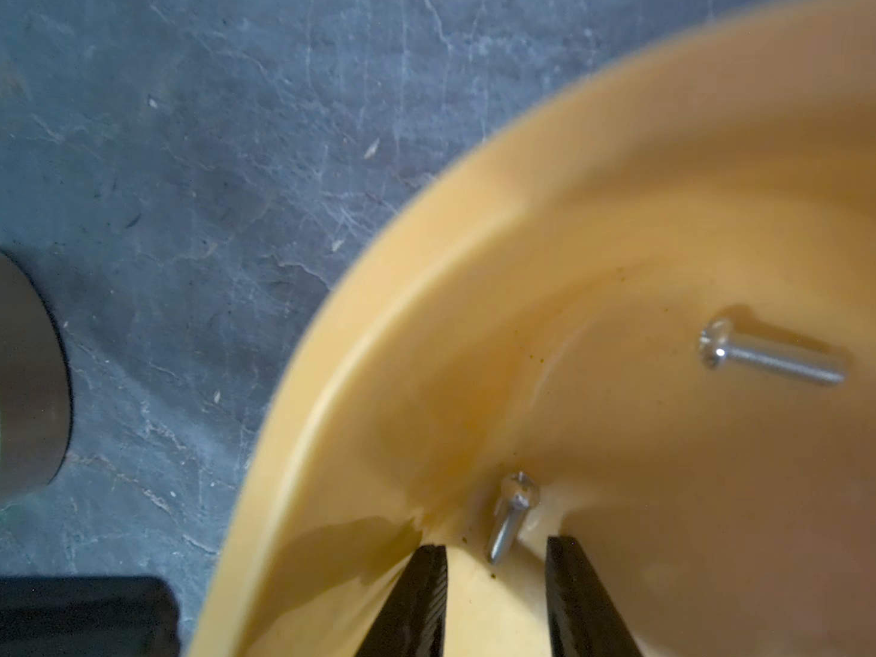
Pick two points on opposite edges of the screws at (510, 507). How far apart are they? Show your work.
Actual size ≈ 1.9 cm
Edges: (489, 542), (529, 477)
Size in the image = √((529 - 489)² + (542 - 477)²) = 76 px
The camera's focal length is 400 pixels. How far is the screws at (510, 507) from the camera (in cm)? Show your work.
Depth = focal length · actual size / size in the image = 400 · 1.9 / 76 = 10.0 cm
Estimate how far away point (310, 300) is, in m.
0.11
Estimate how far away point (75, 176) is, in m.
0.14
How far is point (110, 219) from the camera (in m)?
0.14
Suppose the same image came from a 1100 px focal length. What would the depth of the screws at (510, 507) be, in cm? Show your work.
Depth = focal length · actual size / size in the image = 1100 · 1.9 / 76 = 27.5 cm
